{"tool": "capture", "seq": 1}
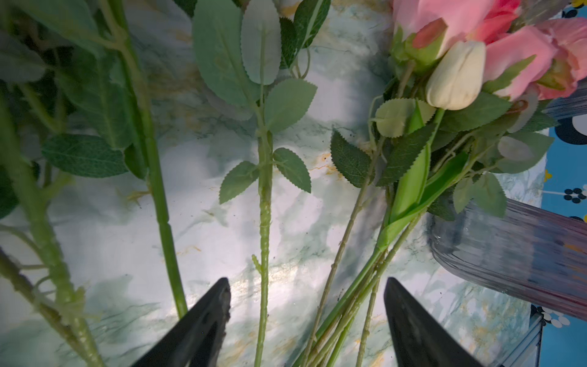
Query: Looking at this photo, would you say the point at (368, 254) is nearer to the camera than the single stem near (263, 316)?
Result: No
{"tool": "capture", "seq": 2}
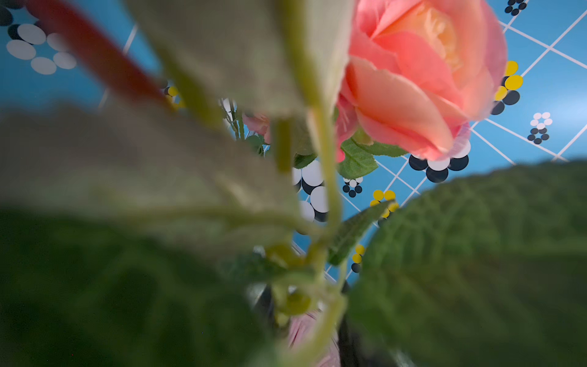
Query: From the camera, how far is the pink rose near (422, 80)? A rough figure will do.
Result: ~7 centimeters
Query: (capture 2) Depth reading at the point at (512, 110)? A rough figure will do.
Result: ~44 centimeters
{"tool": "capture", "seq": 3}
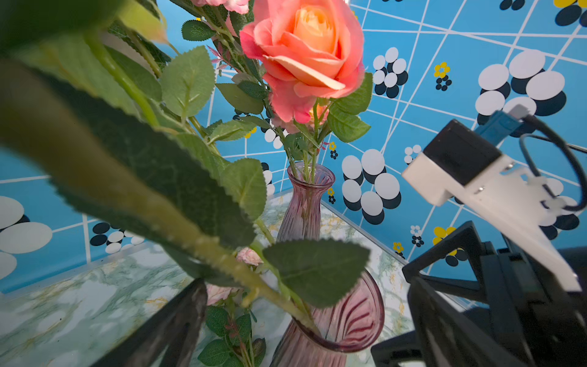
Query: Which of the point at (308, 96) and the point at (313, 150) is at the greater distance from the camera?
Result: The point at (313, 150)
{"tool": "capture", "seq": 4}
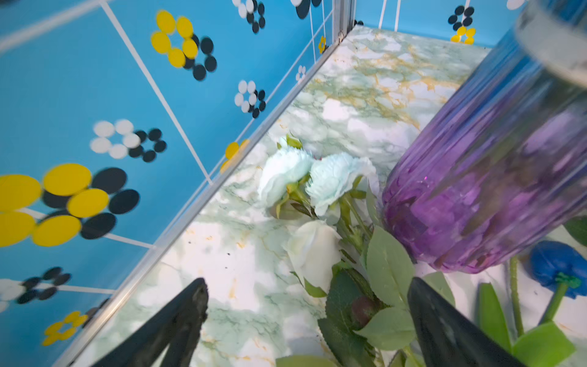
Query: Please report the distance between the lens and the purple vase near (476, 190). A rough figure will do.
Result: ~12 centimeters
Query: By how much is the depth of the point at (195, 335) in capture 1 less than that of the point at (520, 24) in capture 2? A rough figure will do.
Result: 35 centimeters
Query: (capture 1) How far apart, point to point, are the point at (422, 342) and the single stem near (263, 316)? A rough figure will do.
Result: ~12 centimeters
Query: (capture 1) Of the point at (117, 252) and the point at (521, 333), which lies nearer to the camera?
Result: The point at (117, 252)
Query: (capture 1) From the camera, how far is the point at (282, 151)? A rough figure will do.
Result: ~13 centimeters
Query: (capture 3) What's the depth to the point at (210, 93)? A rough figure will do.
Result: ~16 centimeters
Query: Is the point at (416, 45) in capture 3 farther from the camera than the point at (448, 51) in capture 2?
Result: Yes
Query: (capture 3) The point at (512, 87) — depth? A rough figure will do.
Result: ~41 centimeters
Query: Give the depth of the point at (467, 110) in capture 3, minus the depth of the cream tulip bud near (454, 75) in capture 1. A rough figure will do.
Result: 32 centimeters
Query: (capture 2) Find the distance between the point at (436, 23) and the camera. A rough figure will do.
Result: ~7 centimeters
